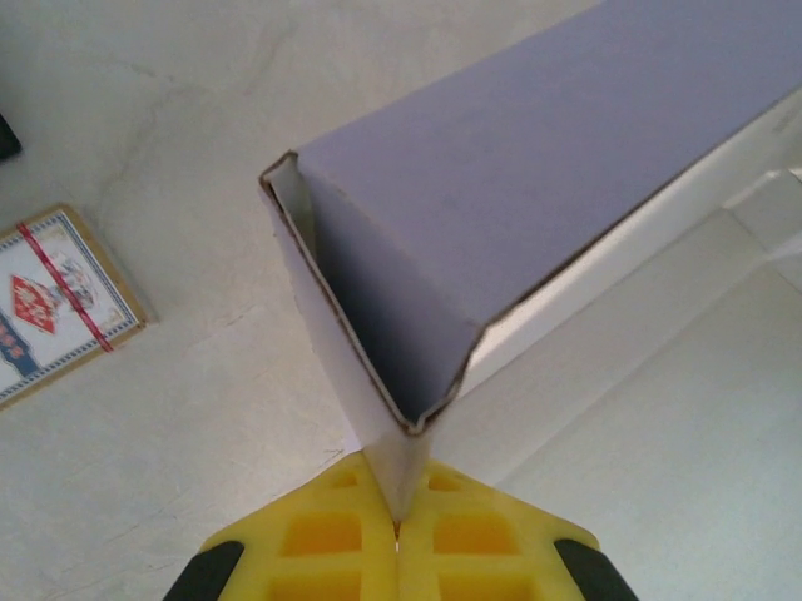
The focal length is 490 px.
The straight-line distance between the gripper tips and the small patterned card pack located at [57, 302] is 16.9 cm.
